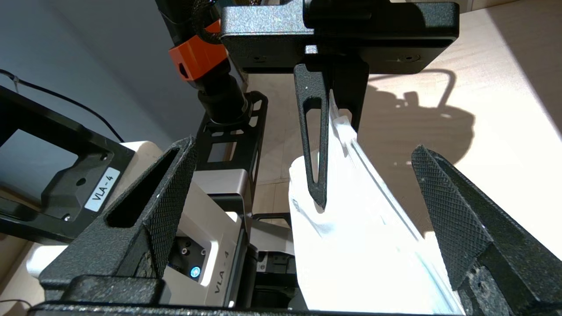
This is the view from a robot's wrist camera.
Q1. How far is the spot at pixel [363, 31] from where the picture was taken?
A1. roughly 160 mm

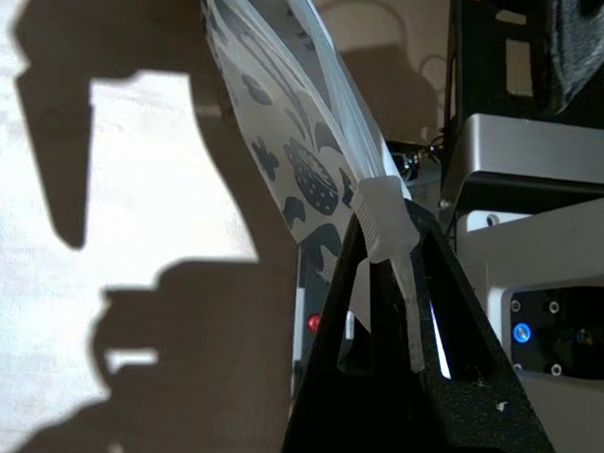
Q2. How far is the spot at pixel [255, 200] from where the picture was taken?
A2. roughly 246 mm

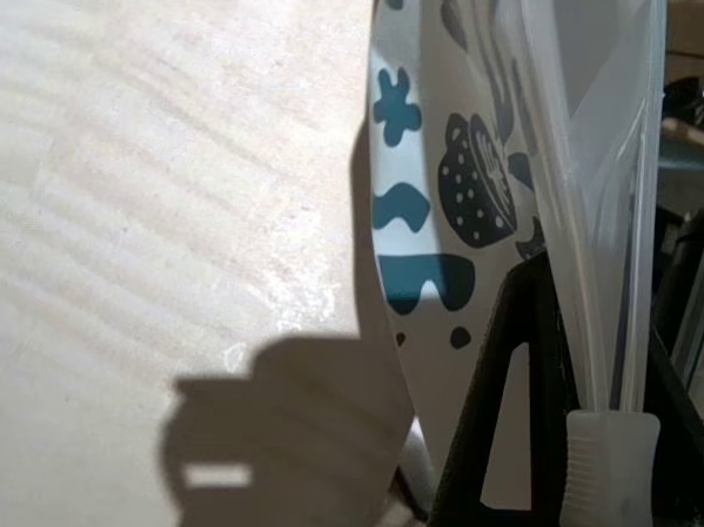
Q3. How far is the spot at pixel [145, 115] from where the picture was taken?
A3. roughly 243 mm

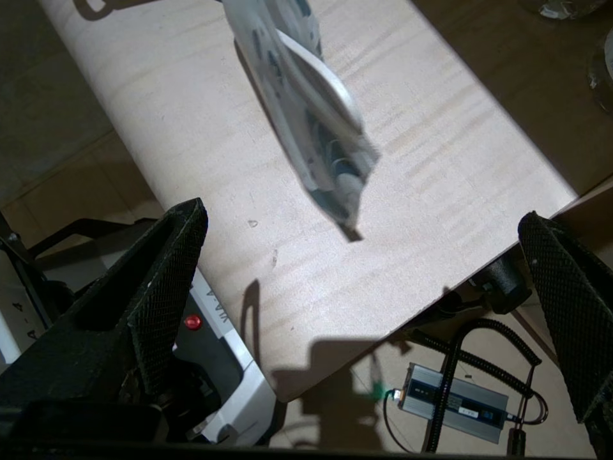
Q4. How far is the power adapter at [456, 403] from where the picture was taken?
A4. roughly 872 mm

